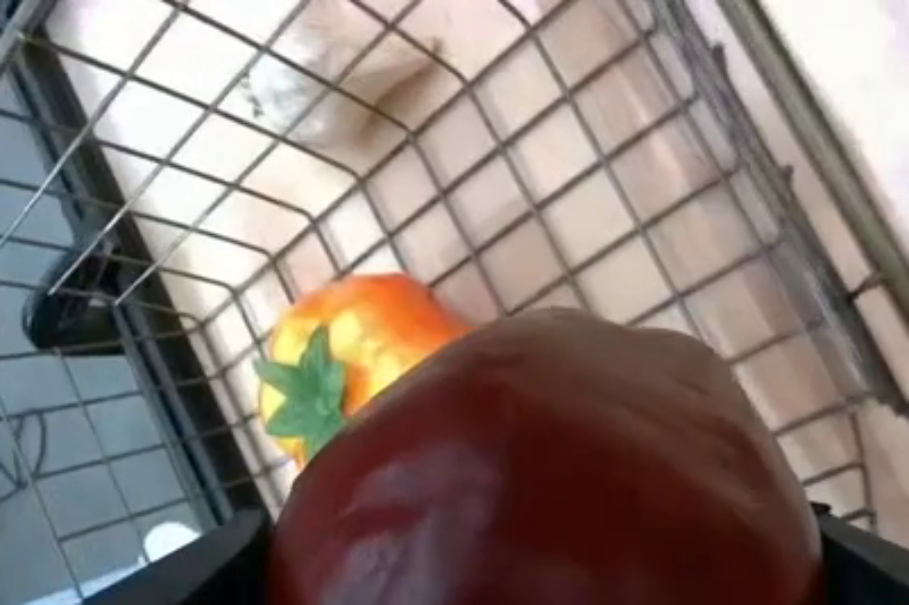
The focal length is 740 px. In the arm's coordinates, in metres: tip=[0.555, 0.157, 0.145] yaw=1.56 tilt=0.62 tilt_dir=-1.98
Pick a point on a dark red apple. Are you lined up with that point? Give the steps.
Dark red apple: pixel (542, 556)
Spot straight below the gripper: (534, 542)
Error right in the image ≈ 0.018 m
Error up in the image ≈ 0.009 m
Image right, in the arm's axes = (cos(yaw), sin(yaw)) = (cos(1.56), sin(1.56)) = (0.011, 1.000)
Image up, in the arm's axes = (-sin(yaw), cos(yaw)) = (-1.000, 0.011)
Move = error right · image right + error up · image up = 0.018 · (0.011, 1.000) + 0.009 · (-1.000, 0.011) = (-0.009, 0.018) m
Goal = tip + move = (0.555, 0.157) + (-0.009, 0.018) = (0.546, 0.175) m
Distance to move = √((-0.009)² + 0.018²) = 0.02012 m
Lined up (within 0.02 m)? 0.02012 ≥ 0.02, so no
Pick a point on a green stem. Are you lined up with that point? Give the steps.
Green stem: pixel (309, 393)
Spot straight below the gripper: (534, 542)
Error right in the image ≈ -0.118 m
Error up in the image ≈ 0.012 m
Image right, in the arm's axes = (cos(yaw), sin(yaw)) = (cos(1.56), sin(1.56)) = (0.011, 1.000)
Image up, in the arm's axes = (-sin(yaw), cos(yaw)) = (-1.000, 0.011)
Move = error right · image right + error up · image up = -0.118 · (0.011, 1.000) + 0.012 · (-1.000, 0.011) = (-0.013, -0.118) m
Goal = tip + move = (0.555, 0.157) + (-0.013, -0.118) = (0.542, 0.039) m
Distance to move = √((-0.013)² + (-0.118)²) = 0.119 m
Lined up (within 0.02 m)? 0.119 ≥ 0.02, so no
